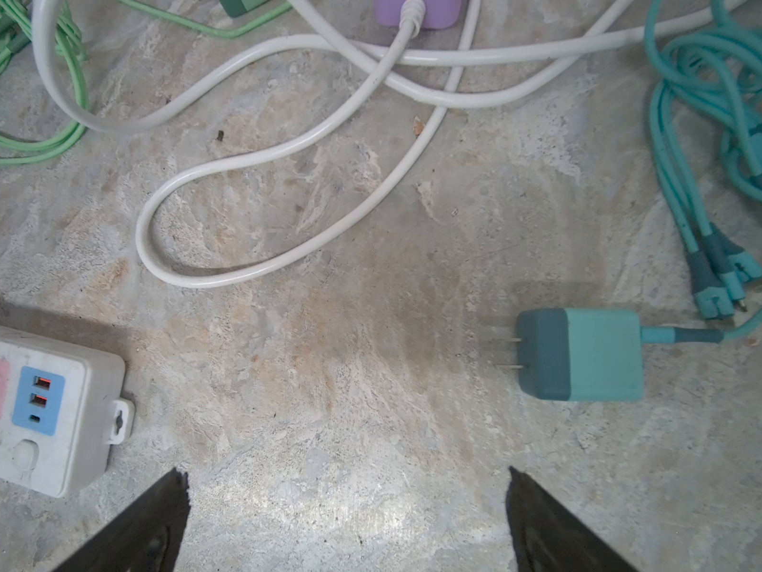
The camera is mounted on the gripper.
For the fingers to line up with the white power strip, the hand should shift 20.1 centimetres to the left.
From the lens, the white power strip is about 19.9 centimetres away.
